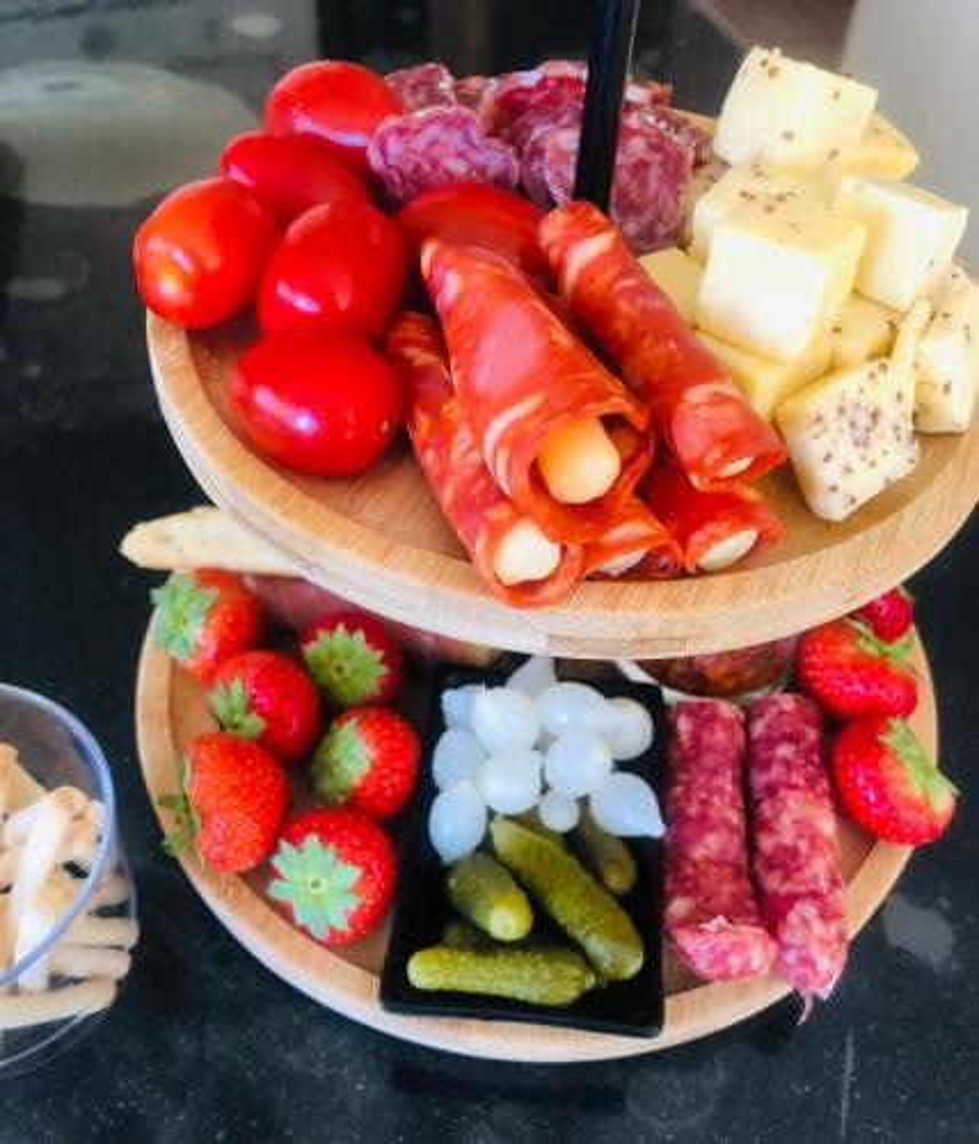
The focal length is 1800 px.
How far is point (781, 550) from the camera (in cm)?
44.1
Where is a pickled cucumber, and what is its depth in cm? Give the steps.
Pixel: (504, 973)
Opposite edges: (408, 966), (593, 980)
Size in the image = sqrt((593 - 408)^2 + (980 - 966)^2) = 186 px
Real size: about 5.0 cm
Distance = focal length * real size / size in the image = 1800 * 5.0 / 186 = 48.4 cm
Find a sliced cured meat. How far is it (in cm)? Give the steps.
Pixel: (797, 843)
Opposite edges: (778, 696), (820, 996)
Size in the image = sqrt((820 - 778)^2 + (996 - 696)^2) = 303 px
Real size: about 8.8 cm
Distance = focal length * real size / size in the image = 1800 * 8.8 / 303 = 52.3 cm
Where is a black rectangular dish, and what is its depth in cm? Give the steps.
Pixel: (435, 904)
Opposite edges: (522, 1019), (559, 671)
Size in the image = sqrt((559 - 522)^2 + (1019 - 671)^2) = 350 px
Real size: about 9.6 cm
Distance = focal length * real size / size in the image = 1800 * 9.6 / 350 = 49.4 cm
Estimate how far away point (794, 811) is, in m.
0.529
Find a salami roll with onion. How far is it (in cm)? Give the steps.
Pixel: (536, 396)
Opposite edges: (435, 239), (611, 525)
Size in the image = sqrt((611 - 435)^2 + (525 - 239)^2) = 336 px
Real size: about 7.8 cm
Distance = focal length * real size / size in the image = 1800 * 7.8 / 336 = 41.8 cm
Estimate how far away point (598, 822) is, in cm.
51.9
